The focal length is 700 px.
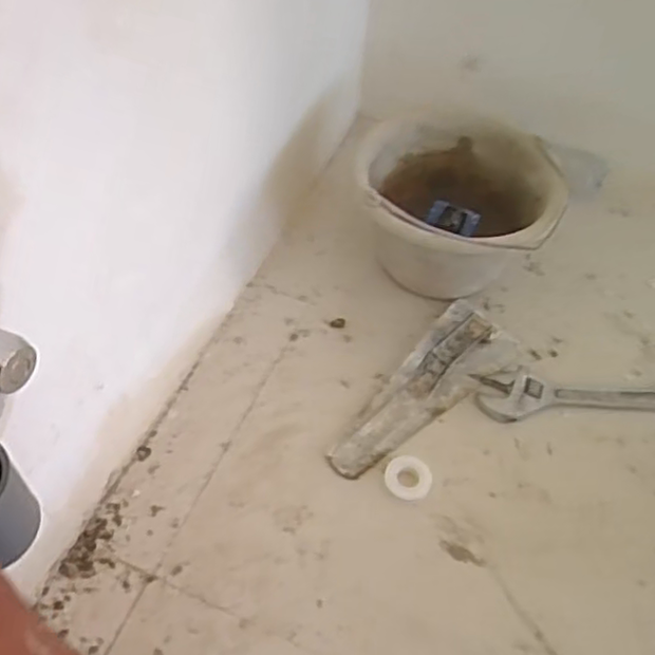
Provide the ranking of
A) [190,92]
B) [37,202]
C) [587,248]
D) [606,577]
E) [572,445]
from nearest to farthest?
[37,202] → [190,92] → [606,577] → [572,445] → [587,248]

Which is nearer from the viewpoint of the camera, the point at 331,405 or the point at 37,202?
the point at 37,202

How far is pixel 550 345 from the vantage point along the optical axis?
0.903 meters

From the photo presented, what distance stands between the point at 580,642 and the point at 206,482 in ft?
1.362

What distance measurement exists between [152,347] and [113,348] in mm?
80

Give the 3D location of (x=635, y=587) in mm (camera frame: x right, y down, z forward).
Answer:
(319, 270, 724)

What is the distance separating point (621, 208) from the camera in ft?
3.525

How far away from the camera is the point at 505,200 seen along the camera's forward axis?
40.87 inches

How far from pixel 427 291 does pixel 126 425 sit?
0.393m

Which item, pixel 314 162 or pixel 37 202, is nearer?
pixel 37 202

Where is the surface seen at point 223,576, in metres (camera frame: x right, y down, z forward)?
(-0.106, 0.253, 0.711)

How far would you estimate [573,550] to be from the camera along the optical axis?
73.6cm

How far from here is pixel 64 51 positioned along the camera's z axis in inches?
18.18

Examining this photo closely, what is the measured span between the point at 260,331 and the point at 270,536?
0.869 feet

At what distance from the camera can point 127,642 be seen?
664mm

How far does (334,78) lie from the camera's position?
37.88 inches

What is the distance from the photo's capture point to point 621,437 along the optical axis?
0.825 m

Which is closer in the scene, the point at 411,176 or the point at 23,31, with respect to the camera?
the point at 23,31

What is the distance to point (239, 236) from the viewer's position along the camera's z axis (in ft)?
2.831

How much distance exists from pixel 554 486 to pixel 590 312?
256 millimetres

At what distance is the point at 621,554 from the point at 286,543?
358mm

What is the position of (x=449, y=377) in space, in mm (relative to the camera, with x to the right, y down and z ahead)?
(151, 62, 862)

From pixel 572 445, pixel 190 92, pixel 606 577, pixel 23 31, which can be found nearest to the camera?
pixel 23 31
